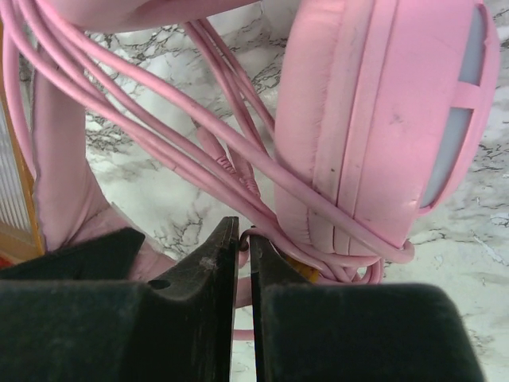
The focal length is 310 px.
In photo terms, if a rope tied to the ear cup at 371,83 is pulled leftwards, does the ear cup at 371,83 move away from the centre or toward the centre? toward the centre
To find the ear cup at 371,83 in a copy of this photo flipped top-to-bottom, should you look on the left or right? right
